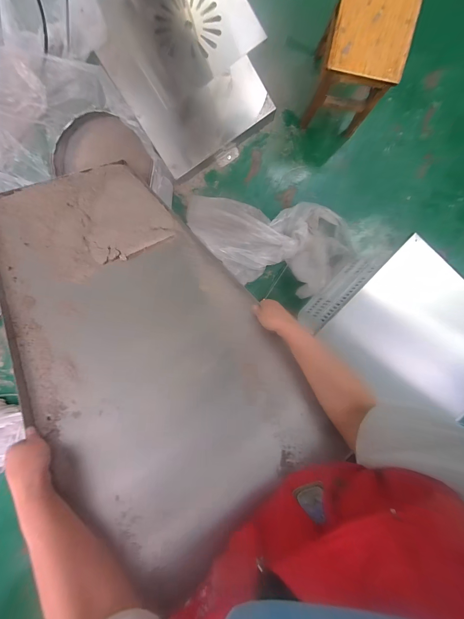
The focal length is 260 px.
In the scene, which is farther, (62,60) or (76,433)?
(62,60)

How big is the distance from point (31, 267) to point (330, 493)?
0.853m

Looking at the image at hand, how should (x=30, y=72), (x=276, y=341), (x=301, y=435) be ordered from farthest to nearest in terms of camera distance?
(x=30, y=72) → (x=276, y=341) → (x=301, y=435)

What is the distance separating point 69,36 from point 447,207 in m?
1.738

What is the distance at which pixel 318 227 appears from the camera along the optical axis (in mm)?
1114

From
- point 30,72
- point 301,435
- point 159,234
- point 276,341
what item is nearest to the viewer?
point 301,435

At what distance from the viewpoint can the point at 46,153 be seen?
104.9 cm

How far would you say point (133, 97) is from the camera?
103.8cm

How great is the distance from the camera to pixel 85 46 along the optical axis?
103.1cm

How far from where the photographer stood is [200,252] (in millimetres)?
736

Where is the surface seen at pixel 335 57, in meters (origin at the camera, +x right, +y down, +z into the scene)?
(0.296, -0.718, 0.731)

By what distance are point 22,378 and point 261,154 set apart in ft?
3.762

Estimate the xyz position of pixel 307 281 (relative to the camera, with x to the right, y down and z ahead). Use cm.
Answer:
(32.7, -12.3, 110.8)

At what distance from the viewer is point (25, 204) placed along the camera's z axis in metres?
0.856

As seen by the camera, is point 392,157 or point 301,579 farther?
point 392,157

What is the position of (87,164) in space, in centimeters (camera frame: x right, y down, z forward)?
(-60.2, -60.2, 106.6)

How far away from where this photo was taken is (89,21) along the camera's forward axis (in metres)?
0.990

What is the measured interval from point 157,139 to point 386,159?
39.14 inches

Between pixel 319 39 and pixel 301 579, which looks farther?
pixel 319 39

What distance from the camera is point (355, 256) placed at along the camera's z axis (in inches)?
44.92

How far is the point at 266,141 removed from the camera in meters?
1.094

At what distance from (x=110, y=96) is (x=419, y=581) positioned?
1480 millimetres

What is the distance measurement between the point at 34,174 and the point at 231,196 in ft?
2.670
